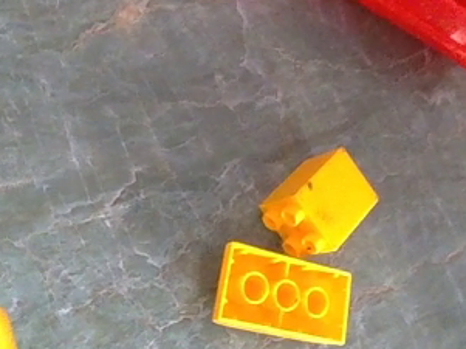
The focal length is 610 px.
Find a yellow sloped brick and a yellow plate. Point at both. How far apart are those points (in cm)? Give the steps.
Yellow sloped brick: at (321, 199), depth: about 27.3 cm
Yellow plate: at (284, 293), depth: about 26.2 cm
Difference across the image: about 4.2 cm
Depth difference = 27.3 - 26.2 = 1.1 cm
Total distance = sqrt(difference across the image^2 + depth difference^2) = sqrt(4.2^2 + 1.1^2) = 4.3 cm
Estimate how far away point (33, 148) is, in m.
0.24
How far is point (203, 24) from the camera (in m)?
0.30
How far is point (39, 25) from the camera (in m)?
0.25
